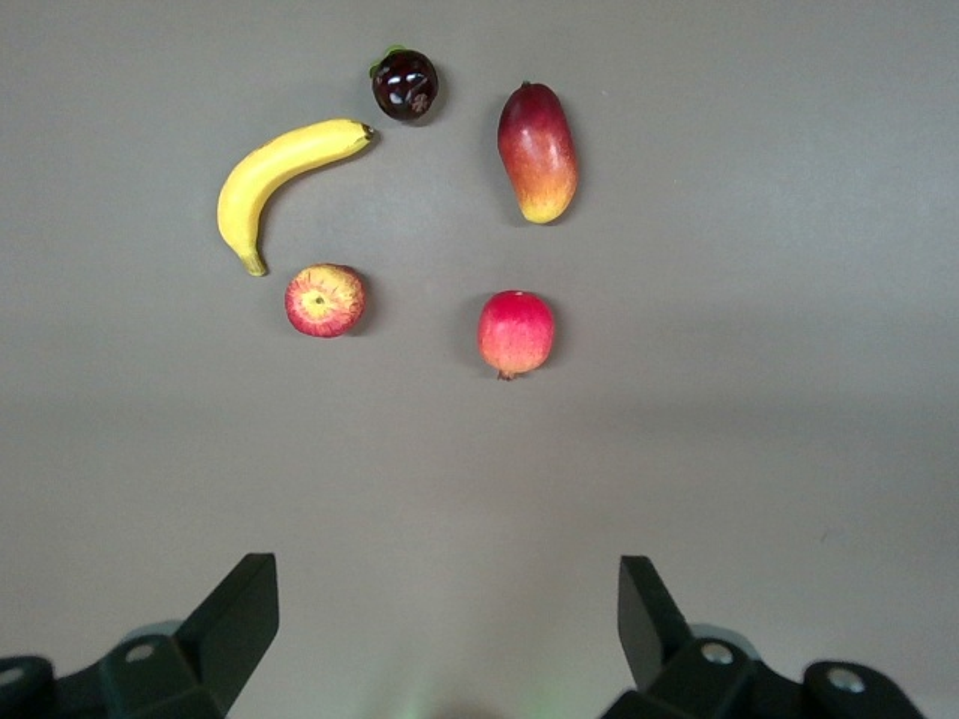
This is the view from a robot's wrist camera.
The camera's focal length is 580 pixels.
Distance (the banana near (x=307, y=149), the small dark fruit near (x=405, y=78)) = 4.4 inches
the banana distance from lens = 21.5 inches
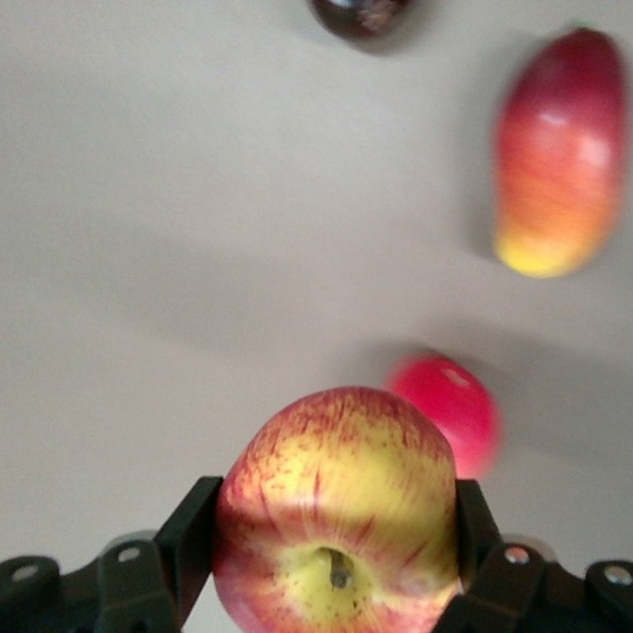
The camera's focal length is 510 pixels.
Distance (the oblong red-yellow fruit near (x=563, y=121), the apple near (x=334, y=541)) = 8.1 inches
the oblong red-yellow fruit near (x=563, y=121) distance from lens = 9.2 inches
